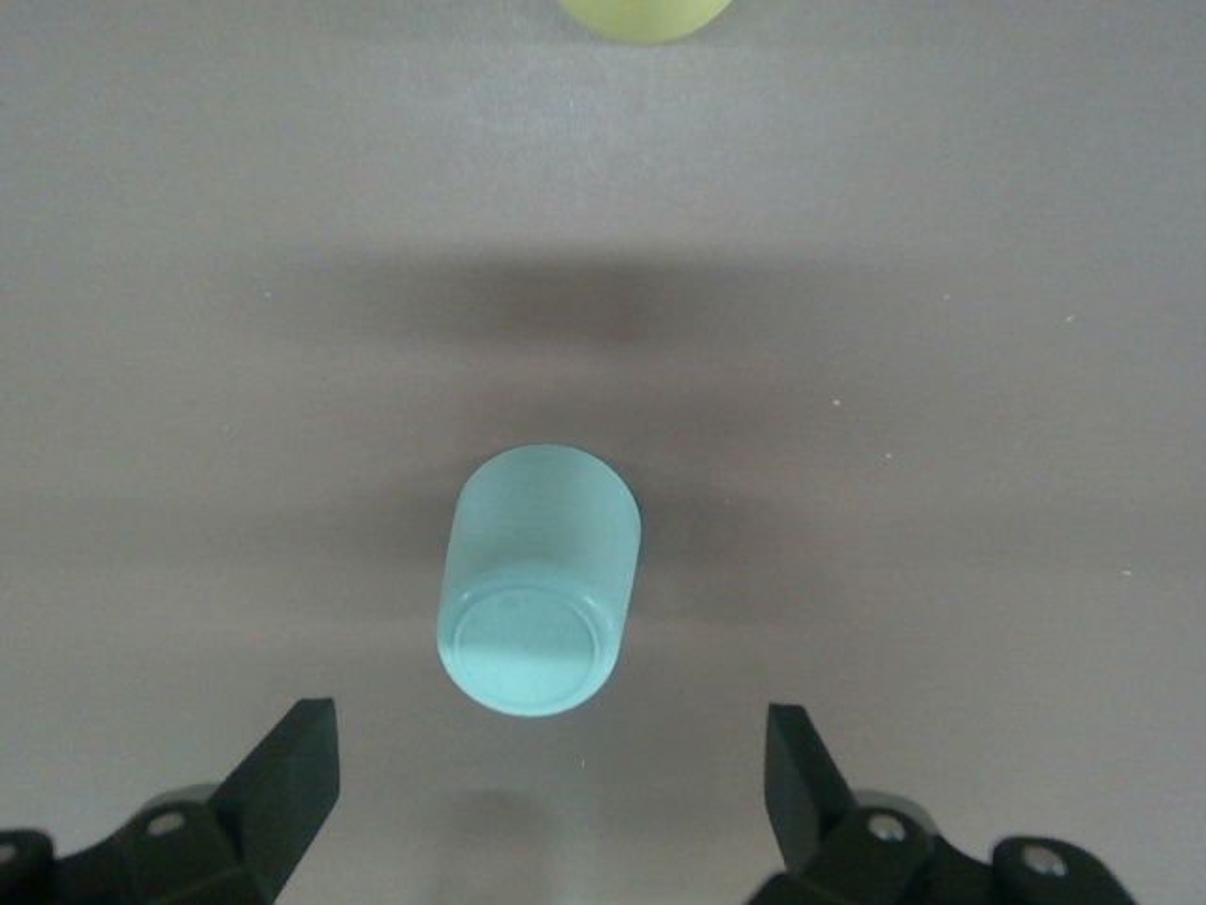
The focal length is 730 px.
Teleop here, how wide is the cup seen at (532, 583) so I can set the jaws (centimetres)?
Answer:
Approximately 6.1 centimetres.
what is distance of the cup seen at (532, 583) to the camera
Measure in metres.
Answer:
0.217 metres, roughly.
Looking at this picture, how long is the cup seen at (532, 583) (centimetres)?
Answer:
Looks like 10.1 centimetres.
